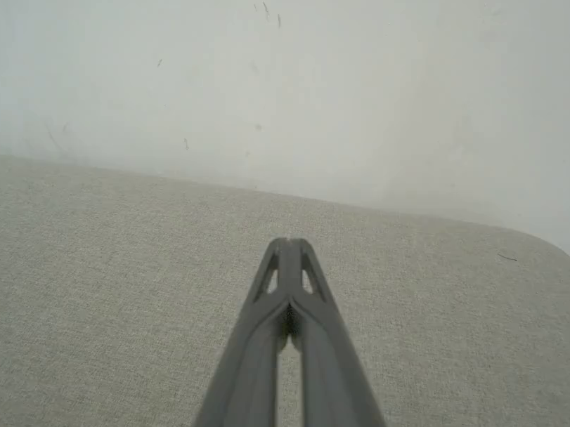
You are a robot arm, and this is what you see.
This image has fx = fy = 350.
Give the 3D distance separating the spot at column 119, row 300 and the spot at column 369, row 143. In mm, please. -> 402 millimetres.
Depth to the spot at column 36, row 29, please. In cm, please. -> 51.7 centimetres.
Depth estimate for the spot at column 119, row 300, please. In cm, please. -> 27.6 centimetres.
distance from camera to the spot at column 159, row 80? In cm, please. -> 52.9 centimetres.
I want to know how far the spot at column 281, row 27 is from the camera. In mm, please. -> 454 millimetres.
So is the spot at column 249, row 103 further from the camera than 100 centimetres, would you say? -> Nope.
